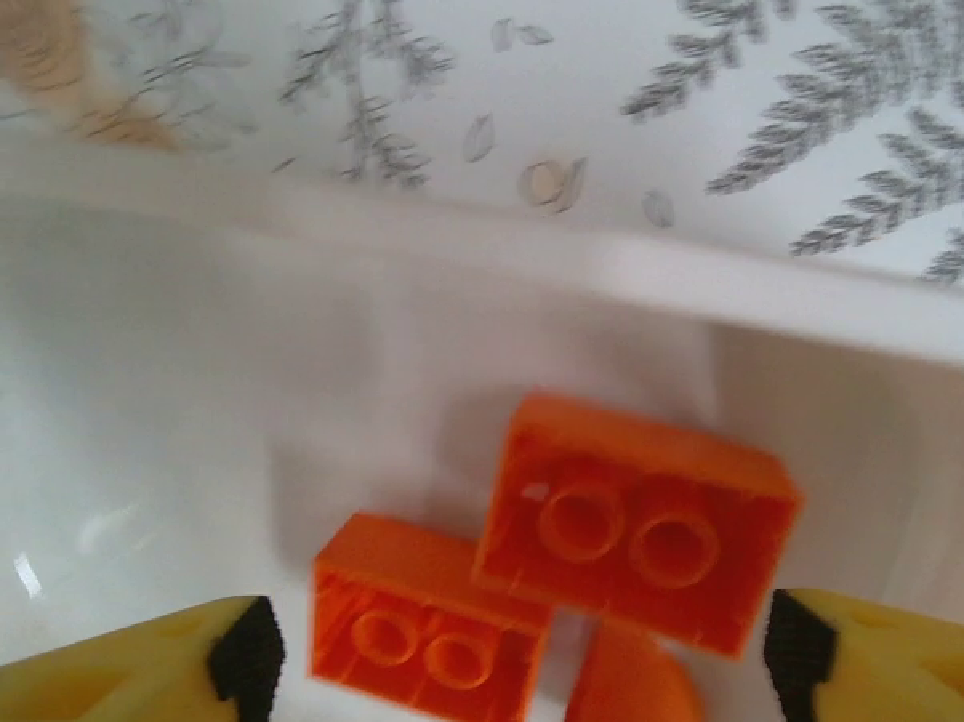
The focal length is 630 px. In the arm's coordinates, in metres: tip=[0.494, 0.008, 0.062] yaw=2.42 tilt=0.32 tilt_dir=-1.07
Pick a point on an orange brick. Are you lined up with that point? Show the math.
Orange brick: pixel (407, 633)
Where the gripper would land: (553, 557)
Error right in the image ≈ -0.029 m
Error up in the image ≈ -0.022 m
Image right, in the arm's axes = (cos(yaw), sin(yaw)) = (cos(2.42), sin(2.42)) = (-0.751, 0.661)
Image up, in the arm's axes = (-sin(yaw), cos(yaw)) = (-0.661, -0.751)
Move = error right · image right + error up · image up = -0.029 · (-0.751, 0.661) + (-0.022) · (-0.661, -0.751) = (0.036, -0.003) m
New position = tip + move = (0.494, 0.008) + (0.036, -0.003) = (0.530, 0.005) m
Length of the move = √(0.036² + (-0.003)²) = 0.036 m
Lined up (within 0.02 m)? 0.036 ≥ 0.02, so no
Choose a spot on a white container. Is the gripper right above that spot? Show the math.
White container: pixel (244, 361)
Where the gripper would land: (553, 557)
Error right in the image ≈ -0.076 m
Error up in the image ≈ 0.025 m
Image right, in the arm's axes = (cos(yaw), sin(yaw)) = (cos(2.42), sin(2.42)) = (-0.751, 0.661)
Image up, in the arm's axes = (-sin(yaw), cos(yaw)) = (-0.661, -0.751)
Move = error right · image right + error up · image up = -0.076 · (-0.751, 0.661) + 0.025 · (-0.661, -0.751) = (0.041, -0.069) m
New position = tip + move = (0.494, 0.008) + (0.041, -0.069) = (0.535, -0.061) m
Length of the move = √(0.041² + (-0.069)²) = 0.080 m
Lined up (within 0.02 m)? 0.080 ≥ 0.02, so no
